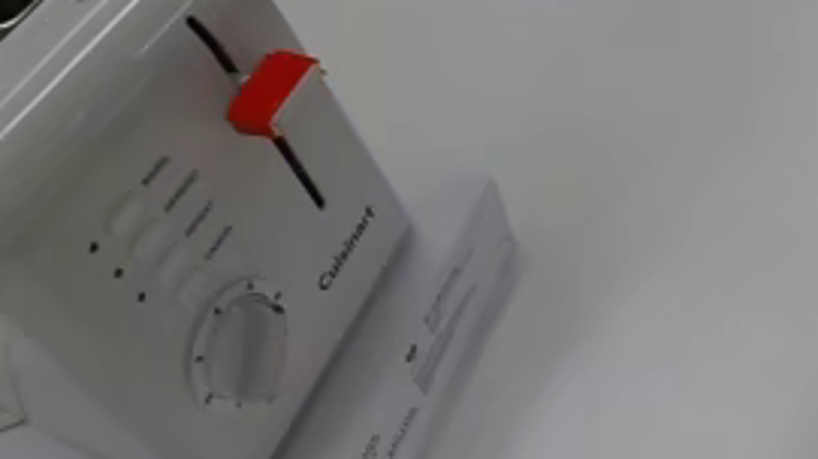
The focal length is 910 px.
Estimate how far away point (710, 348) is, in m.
0.43
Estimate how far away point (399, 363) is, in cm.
40.9
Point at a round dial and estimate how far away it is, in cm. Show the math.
Position in the image: (239, 339)
Endpoints: (238, 285), (238, 406)
Span in pixels = 406 - 285 = 121 px
Actual span ~ 4.7 cm
Depth = focal length * actual span / span in pixels = 910 * 4.7 / 121 = 35.3 cm
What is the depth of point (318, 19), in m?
0.70
